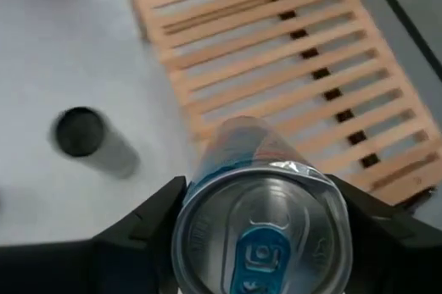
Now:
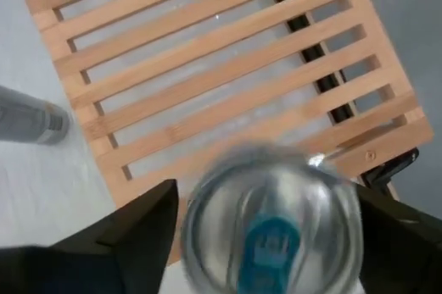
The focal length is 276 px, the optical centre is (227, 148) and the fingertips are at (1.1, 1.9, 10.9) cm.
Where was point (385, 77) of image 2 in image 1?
[420, 124]
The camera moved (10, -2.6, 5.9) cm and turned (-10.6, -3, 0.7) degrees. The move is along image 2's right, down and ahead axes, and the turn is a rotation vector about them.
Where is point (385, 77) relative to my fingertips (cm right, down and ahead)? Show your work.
In image 1: (420, 124)
Lens distortion: small
Corrected for the turn = (420, 124) rotated by (10.6, 3, -0.7) degrees = (449, 66)
Shift in x = 449 - 385 = 64 px
Pixels from centre = 449 - 227 = 222 px
Depth = (focal length * move right - pixels from centre * move ahead) / shift = (276 * 10 - 222 * 5.9) / 64 = (2760 - 1309.8) / 64 = 1450.2 / 64 = 22.7 cm
Right of the camera ~ 13.2 cm
Down from the camera ~ -5.9 cm
Offset = (right, down, depth) - fingertips = (13.2, -5.9, 22.7) - (1.1, 1.9, 10.9) = (12.1, -7.8, 11.8) cm
Between the fingers? no
